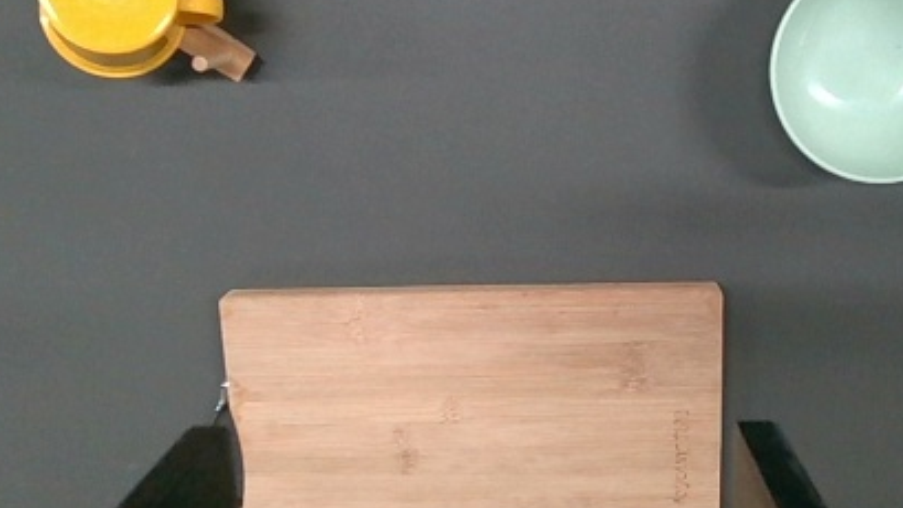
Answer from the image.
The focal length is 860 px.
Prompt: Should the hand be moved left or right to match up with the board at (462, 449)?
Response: left

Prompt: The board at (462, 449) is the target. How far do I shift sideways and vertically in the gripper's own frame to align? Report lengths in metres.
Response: left: 0.043 and down: 0.173

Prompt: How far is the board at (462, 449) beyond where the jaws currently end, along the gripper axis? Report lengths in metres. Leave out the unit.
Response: 0.400

